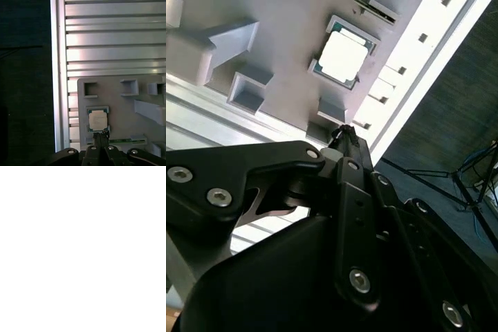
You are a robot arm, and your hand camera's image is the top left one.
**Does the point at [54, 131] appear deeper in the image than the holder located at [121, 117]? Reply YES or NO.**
YES

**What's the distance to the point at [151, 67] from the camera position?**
The point at [151, 67] sits about 13.6 inches away.

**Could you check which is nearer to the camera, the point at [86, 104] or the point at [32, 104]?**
The closer one is the point at [86, 104].

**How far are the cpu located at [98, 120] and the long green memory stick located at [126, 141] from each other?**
About 3.3 inches, straight-line.

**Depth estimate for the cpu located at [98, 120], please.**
It's about 12.7 inches away.

